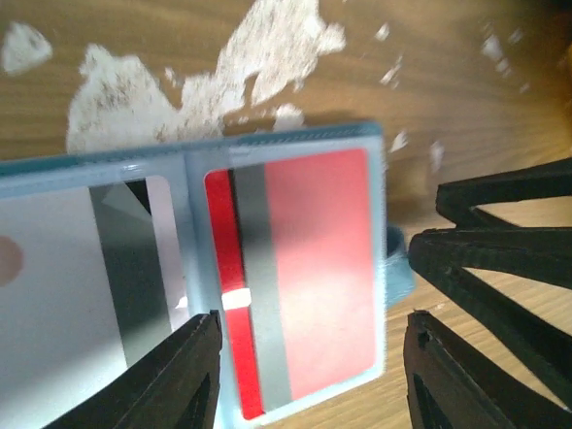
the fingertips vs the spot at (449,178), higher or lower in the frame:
Lower.
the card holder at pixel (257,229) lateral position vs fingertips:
Left: 1.6 centimetres.
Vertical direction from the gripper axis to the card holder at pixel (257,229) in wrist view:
Up.
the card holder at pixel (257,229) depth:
11.4 centimetres.
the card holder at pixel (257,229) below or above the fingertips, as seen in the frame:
Above.
